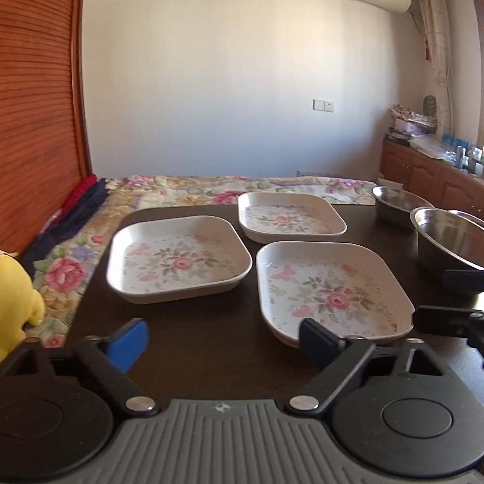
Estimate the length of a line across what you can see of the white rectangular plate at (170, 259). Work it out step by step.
Physical span ≈ 14.9 cm
Edges: (107, 267), (246, 250)
Apparent span = √((246 − 107)² + (267 − 250)²) = 140 px
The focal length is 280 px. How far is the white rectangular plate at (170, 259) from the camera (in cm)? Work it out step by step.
Depth = focal length × physical span ÷ apparent span = 280 × 14.9 ÷ 140 = 29.8 cm
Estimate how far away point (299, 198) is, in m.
0.439
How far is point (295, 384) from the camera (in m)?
0.185
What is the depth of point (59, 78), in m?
0.748
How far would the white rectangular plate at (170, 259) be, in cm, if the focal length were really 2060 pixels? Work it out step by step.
Depth = focal length × physical span ÷ apparent span = 2060 × 14.9 ÷ 140 = 219.2 cm
